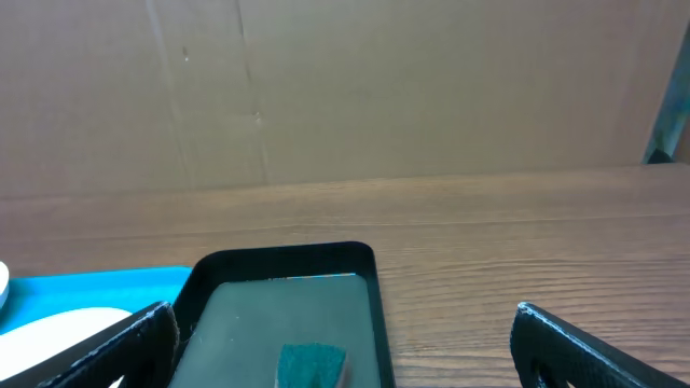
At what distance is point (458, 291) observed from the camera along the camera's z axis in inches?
14.11

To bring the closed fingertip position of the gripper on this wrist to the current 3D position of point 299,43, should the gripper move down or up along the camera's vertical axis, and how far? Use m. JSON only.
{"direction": "up", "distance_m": 0.267}

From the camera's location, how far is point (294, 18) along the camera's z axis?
0.530m

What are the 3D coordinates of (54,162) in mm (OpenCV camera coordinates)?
(-534, -57, 643)

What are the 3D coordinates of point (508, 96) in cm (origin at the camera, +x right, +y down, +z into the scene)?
(27.1, -15.7, 56.6)

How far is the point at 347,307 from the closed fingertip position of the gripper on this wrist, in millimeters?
266

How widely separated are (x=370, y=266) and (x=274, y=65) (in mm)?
367

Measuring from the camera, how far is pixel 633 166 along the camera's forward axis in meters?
0.603

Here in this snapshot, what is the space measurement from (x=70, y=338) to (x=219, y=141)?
1.213ft

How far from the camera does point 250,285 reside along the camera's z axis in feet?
1.275

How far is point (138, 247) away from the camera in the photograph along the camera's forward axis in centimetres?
48.1

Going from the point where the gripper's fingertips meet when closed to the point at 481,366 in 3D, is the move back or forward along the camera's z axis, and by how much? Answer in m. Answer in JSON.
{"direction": "forward", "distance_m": 0.185}

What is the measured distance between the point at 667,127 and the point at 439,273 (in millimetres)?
516

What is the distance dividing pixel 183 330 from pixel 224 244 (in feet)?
0.537

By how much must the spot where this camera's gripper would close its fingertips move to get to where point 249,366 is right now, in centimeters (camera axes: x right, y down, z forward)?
(-7.8, 11.2, 19.9)

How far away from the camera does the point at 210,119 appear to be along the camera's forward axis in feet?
1.964

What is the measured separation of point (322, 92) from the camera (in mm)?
573

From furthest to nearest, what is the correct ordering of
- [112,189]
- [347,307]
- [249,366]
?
[112,189], [347,307], [249,366]

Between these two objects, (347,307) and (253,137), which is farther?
(253,137)

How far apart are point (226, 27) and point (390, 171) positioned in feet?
1.166

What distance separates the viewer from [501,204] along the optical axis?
515mm

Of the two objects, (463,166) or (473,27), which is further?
(463,166)

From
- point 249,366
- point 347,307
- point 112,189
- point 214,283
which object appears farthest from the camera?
point 112,189

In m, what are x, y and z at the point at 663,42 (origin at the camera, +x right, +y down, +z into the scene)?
(0.488, -0.228, 0.527)

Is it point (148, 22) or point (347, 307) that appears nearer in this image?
point (347, 307)

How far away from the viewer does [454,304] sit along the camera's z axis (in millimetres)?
343

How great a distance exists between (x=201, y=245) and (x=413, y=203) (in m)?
0.313
